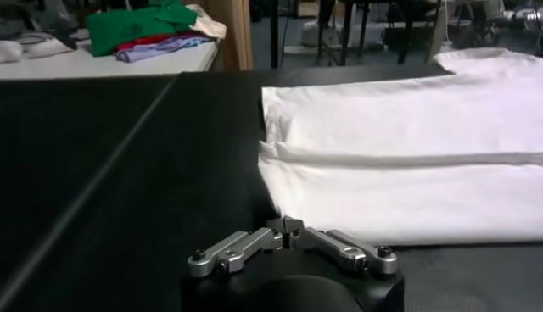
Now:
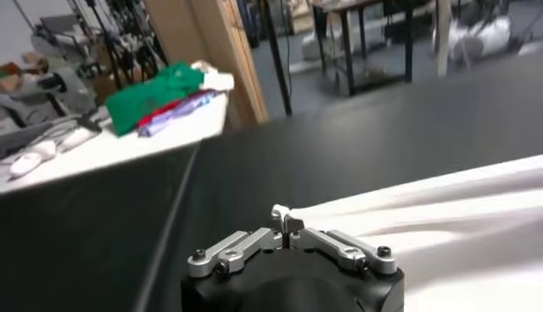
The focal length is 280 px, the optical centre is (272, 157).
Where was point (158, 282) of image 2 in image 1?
[108, 177]
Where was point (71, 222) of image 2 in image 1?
[26, 118]
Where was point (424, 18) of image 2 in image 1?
[423, 31]
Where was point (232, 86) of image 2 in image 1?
[223, 36]
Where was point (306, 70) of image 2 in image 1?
[301, 55]
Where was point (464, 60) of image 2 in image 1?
hidden
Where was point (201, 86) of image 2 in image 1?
[191, 26]
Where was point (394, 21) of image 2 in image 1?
[394, 27]
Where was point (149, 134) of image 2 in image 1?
[128, 60]
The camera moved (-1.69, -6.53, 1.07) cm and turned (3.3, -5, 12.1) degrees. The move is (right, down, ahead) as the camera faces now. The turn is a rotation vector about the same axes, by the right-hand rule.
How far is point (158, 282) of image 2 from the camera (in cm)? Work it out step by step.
Same point in image 1: (108, 177)
Lens distortion: small
Corrected for the turn = (108, 177) rotated by (-3.3, 5, -12.1) degrees = (147, 222)
Shift in y = 222 - 282 = -60 px
Pixels from centre = 222 - 157 = 65 px
Depth = (focal length × move down - pixels from centre × move ahead) / shift = (280 × (-6.53) - 65 × 1.07) / (-60) = (-1828.4 - 69.55) / (-60) = -1897.95 / (-60) = 31.6 cm
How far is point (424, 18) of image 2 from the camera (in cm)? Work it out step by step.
Same point in image 1: (423, 31)
Lens distortion: small
Corrected for the turn = (423, 31) rotated by (-3.3, 5, -12.1) degrees = (422, 13)
Shift in y = 13 - 18 = -5 px, too small to triangulate
Depth by eye ≈ 338.4 cm
